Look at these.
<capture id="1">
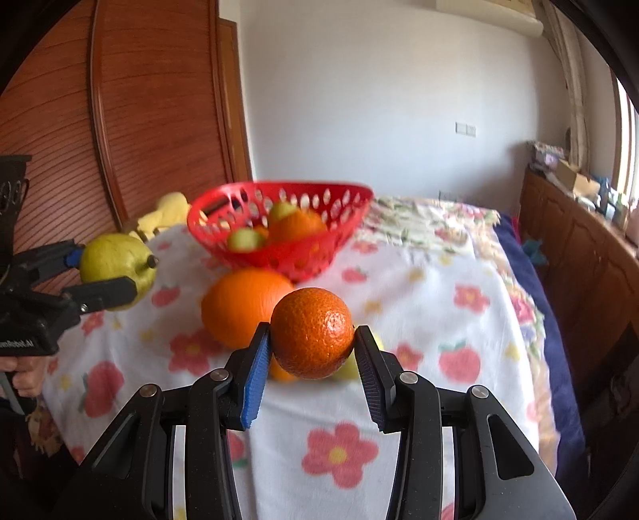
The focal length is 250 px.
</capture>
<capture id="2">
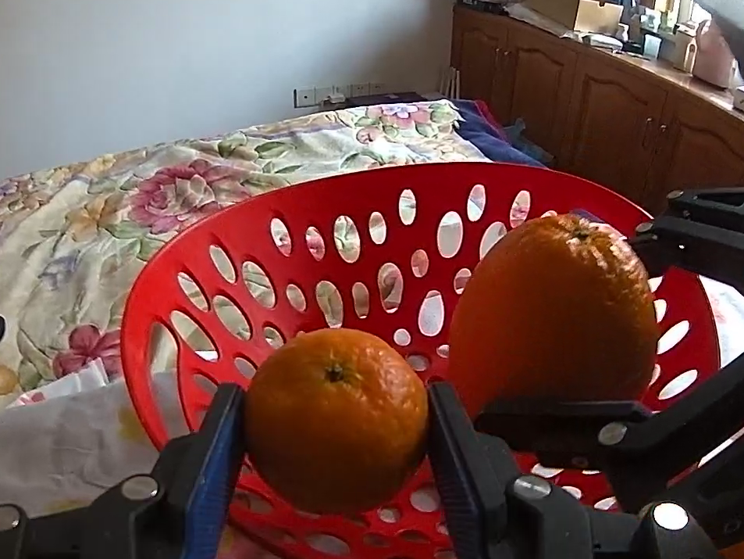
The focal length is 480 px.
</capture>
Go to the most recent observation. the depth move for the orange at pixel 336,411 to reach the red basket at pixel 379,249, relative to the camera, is farther
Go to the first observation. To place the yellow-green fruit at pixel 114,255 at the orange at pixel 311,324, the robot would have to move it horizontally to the right in the image.
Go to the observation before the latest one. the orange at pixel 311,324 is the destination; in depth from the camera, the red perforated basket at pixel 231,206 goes closer
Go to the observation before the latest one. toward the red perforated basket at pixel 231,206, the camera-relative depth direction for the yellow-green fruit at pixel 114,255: farther
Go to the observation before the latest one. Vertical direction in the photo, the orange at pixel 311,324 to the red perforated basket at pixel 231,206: up.
